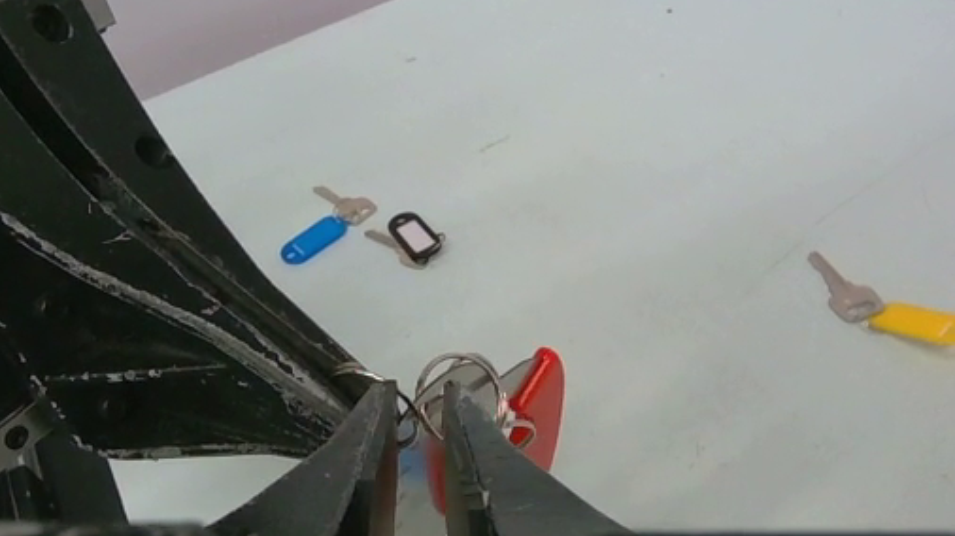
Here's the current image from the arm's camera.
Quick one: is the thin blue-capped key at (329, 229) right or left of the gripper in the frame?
left
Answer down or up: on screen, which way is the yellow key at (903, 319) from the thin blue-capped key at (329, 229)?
down
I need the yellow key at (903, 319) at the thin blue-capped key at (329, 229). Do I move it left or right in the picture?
left
